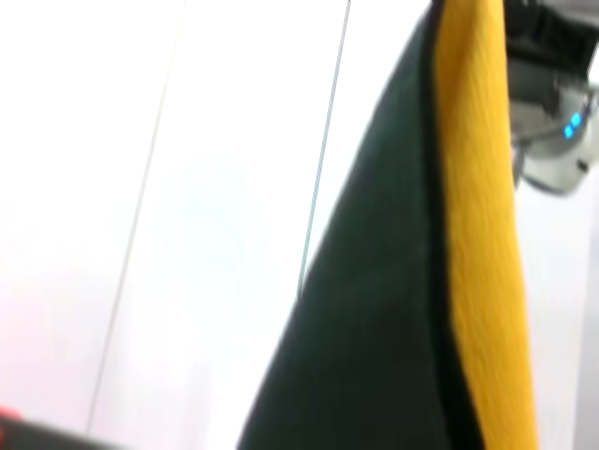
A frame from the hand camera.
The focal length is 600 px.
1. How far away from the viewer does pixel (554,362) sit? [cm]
74.8
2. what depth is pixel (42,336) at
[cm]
47.4
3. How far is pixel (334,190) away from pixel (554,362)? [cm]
36.6
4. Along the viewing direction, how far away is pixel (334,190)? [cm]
88.3
